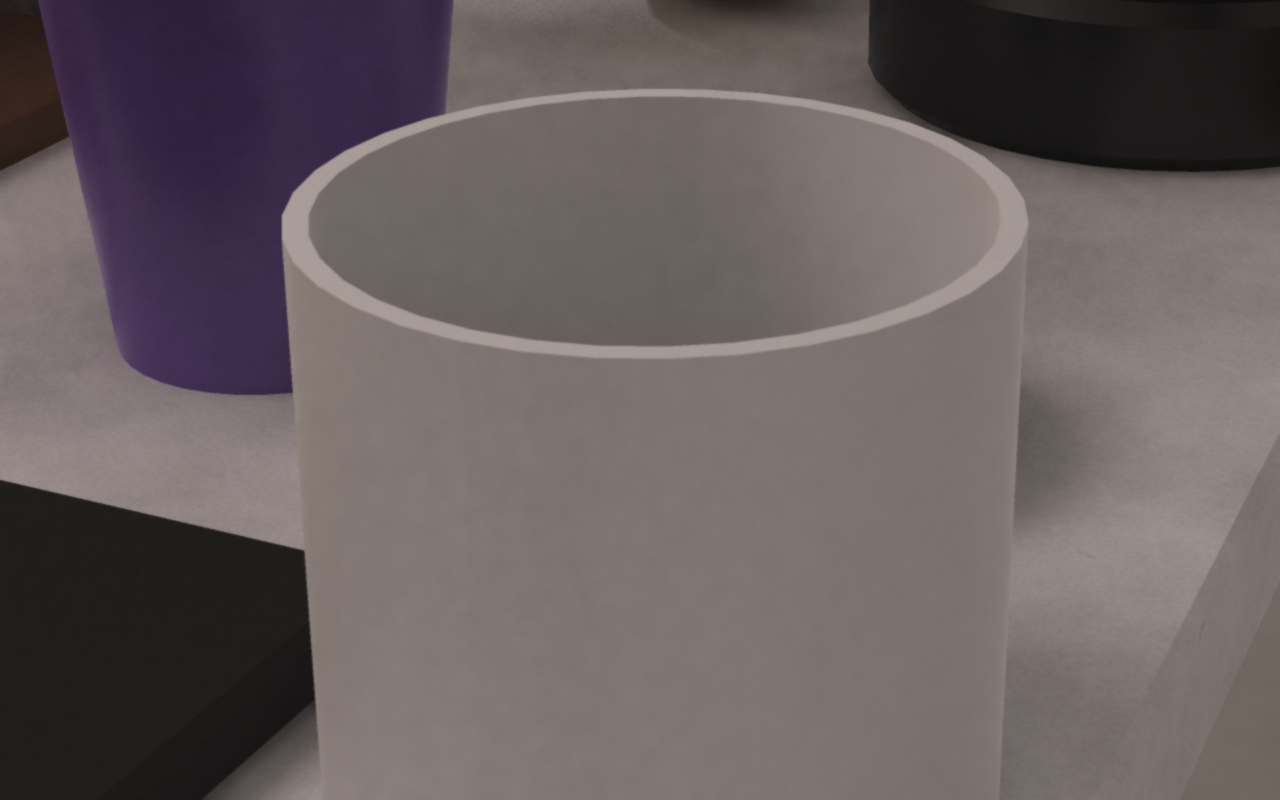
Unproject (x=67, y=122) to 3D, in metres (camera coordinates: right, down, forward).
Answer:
(-0.095, -0.046, 0.454)

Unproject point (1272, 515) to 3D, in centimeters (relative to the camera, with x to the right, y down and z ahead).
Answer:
(10.1, 1.8, 43.3)

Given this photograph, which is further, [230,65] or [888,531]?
[230,65]

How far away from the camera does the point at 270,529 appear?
41.4 cm

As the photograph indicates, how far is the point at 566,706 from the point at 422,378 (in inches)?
1.54

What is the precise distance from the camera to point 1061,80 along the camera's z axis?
54.5 centimetres

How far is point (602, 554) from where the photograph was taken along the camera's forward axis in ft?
0.929

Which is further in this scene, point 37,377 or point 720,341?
point 37,377

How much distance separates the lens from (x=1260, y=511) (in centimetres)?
42.1

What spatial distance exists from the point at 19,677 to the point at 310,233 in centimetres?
7.9

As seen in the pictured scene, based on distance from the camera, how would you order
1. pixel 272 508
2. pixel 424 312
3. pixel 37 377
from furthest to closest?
pixel 37 377 > pixel 272 508 > pixel 424 312

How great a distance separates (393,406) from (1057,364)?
7.99 inches

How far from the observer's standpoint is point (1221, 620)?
1.323 feet

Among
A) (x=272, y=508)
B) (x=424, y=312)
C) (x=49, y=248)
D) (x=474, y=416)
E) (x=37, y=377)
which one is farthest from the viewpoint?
(x=49, y=248)

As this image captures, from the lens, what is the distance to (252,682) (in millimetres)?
351

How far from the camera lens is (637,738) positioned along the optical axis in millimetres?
292

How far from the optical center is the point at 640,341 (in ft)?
1.187

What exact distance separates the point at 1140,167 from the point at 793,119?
0.725 ft

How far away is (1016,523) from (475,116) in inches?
4.66

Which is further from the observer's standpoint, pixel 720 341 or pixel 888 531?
pixel 720 341

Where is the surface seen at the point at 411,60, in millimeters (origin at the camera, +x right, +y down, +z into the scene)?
(-37, -55, 443)

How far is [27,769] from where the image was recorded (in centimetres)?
33.1

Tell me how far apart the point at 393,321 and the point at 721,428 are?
3.6 cm
